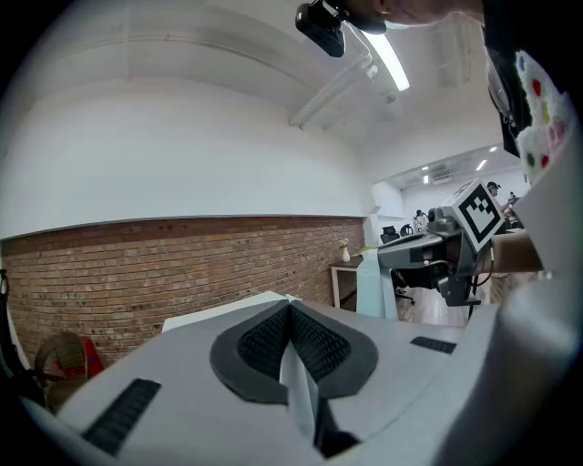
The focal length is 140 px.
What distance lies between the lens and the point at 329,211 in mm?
1873

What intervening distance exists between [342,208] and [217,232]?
1836mm

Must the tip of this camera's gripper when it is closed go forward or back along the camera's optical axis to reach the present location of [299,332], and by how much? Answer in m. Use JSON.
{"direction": "back", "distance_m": 0.021}

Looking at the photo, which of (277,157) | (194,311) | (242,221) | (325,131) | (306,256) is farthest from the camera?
(325,131)

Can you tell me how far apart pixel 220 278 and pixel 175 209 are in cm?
66.6

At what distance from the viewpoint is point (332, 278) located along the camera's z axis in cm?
195.3

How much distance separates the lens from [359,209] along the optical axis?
2.492 meters

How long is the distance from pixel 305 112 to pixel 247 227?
1761 mm

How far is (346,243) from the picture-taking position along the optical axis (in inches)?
71.91

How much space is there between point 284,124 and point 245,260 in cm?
182.0

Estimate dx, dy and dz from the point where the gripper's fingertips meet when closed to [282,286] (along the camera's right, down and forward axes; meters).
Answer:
(-0.073, 0.509, 1.334)

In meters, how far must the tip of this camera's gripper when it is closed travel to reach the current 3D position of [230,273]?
1.195

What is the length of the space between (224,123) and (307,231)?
5.103 feet

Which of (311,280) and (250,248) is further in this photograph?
(311,280)

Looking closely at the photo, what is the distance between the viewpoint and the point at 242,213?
113.9 centimetres

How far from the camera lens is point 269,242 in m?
1.417

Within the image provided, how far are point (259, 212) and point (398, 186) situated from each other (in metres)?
6.402

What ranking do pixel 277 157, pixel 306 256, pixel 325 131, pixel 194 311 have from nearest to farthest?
pixel 194 311, pixel 277 157, pixel 306 256, pixel 325 131

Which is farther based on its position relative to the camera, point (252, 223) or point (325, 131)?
point (325, 131)

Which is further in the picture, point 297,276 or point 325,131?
point 325,131

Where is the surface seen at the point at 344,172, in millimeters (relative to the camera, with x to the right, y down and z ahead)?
(1047, -1170, 2339)

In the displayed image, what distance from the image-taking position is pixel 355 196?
2457mm

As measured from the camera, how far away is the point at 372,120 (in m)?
2.149

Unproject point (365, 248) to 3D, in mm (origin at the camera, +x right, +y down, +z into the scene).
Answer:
(1253, 216, 2064)

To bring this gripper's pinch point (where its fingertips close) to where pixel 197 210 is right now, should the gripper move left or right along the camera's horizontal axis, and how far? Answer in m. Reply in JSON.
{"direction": "left", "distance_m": 0.698}

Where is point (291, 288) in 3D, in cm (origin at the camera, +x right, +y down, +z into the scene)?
(3.6, 61.1, 151.0)

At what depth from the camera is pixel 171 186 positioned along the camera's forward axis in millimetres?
810
